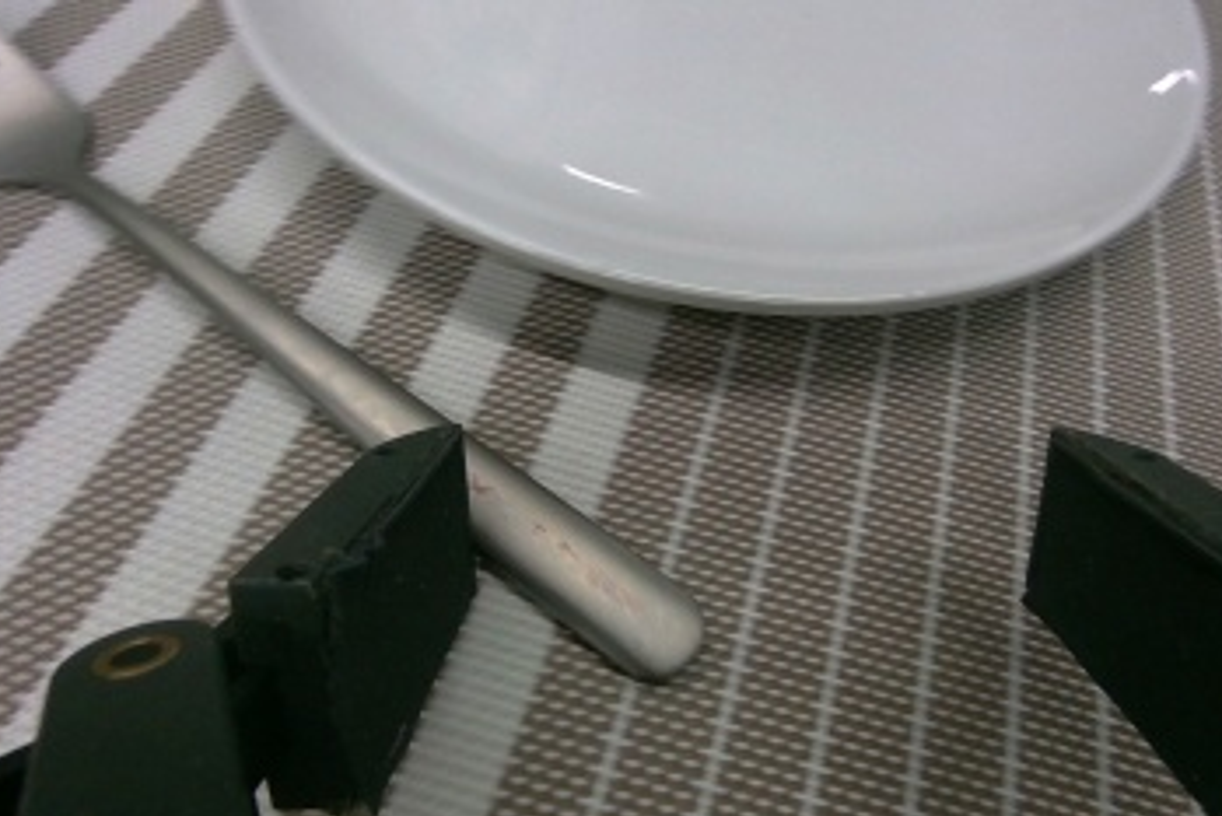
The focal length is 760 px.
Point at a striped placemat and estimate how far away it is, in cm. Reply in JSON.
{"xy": [807, 453], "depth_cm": 12.0}
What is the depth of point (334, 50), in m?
0.135
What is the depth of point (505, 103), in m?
0.146
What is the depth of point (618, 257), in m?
0.115
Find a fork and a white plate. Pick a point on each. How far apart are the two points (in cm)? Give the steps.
Fork: at (12, 120), depth ≈ 13.3 cm
White plate: at (765, 155), depth ≈ 14.5 cm
Difference across the image ≈ 13.4 cm
Depth difference = 14.5 - 13.3 = 1.2 cm
Distance = sqrt(difference across the image^2 + depth difference^2) = sqrt(13.4^2 + 1.2^2) = 13.5 cm
